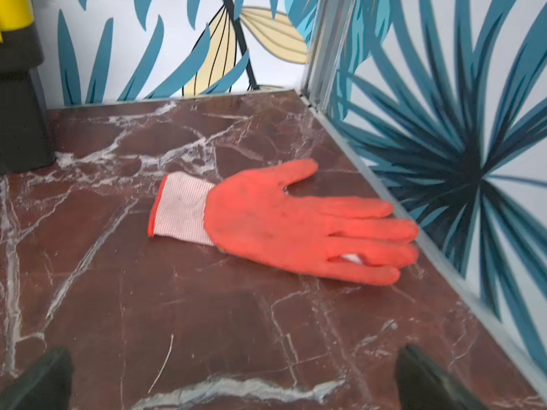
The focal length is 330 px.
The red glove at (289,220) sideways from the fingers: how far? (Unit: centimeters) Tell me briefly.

Roughly 4.9 centimetres to the right.

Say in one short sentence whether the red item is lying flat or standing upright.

It is lying flat.

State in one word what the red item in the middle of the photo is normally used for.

Protection

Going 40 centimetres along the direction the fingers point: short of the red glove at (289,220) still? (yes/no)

no

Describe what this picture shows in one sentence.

A red work glove with a pale striped cuff lies on a brown marble-patterned surface, beside white panels printed with blue leaves and a black object with a yellow part at the left edge.

